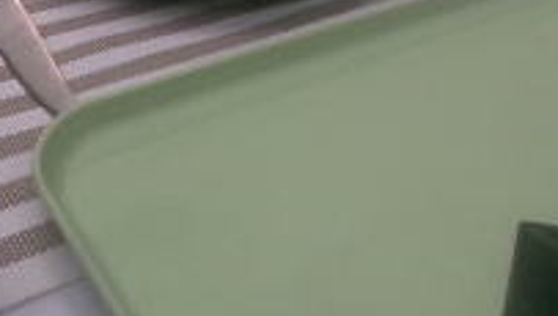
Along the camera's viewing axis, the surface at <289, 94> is 247 millimetres out.
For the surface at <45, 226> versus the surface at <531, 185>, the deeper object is the surface at <531, 185>.
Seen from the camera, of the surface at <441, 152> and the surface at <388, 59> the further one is the surface at <388, 59>.
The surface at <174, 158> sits 209 millimetres from the camera.
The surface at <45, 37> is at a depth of 256 millimetres.
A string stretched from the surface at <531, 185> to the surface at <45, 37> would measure 205 millimetres.
